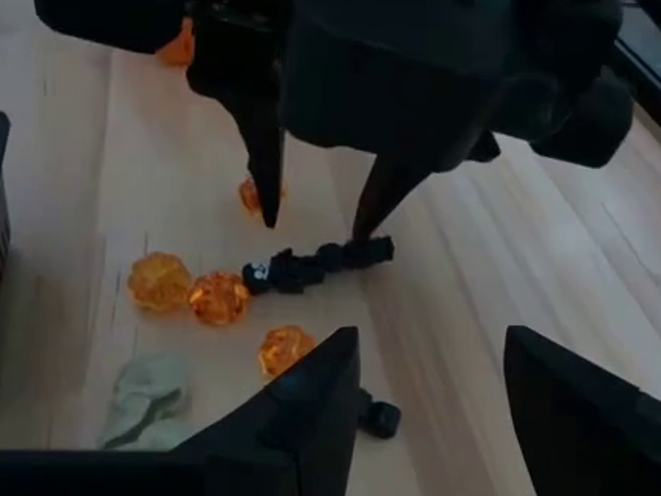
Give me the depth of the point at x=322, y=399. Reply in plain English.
Close to 72 mm.
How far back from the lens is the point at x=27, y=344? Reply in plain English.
193 mm.
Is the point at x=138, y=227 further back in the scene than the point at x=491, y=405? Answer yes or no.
Yes
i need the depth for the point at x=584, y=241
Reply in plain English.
The depth is 271 mm.
